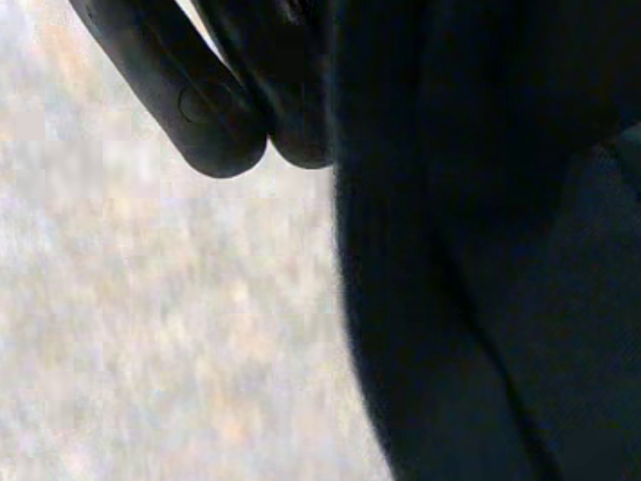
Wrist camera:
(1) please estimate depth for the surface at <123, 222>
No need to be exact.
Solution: 51 centimeters
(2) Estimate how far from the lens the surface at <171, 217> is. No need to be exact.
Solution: 51 centimeters
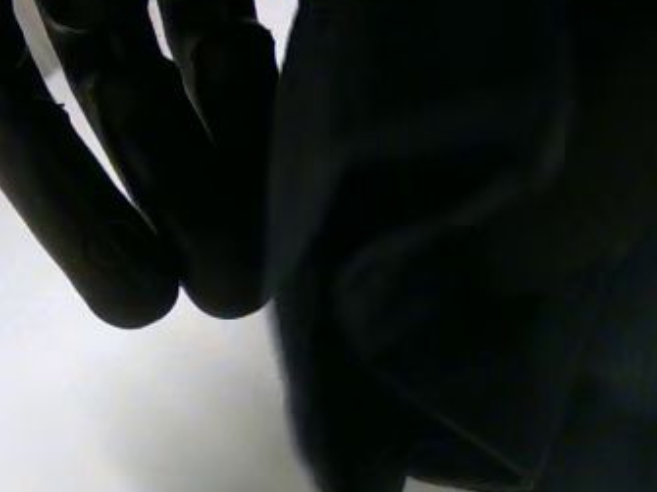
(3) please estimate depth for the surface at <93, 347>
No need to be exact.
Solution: 38 centimeters
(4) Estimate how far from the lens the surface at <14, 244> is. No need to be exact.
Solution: 46 centimeters
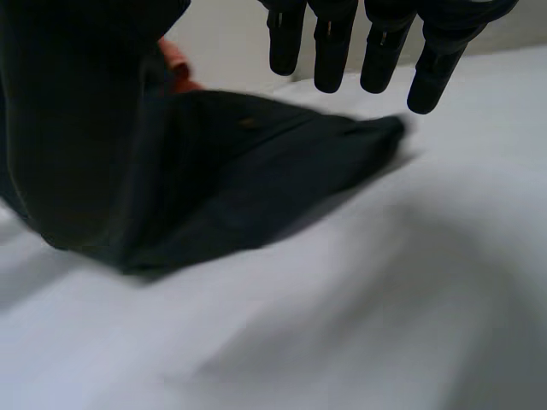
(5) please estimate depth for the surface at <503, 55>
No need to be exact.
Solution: 54 centimeters
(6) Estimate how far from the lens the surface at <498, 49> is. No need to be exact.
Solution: 56 centimeters
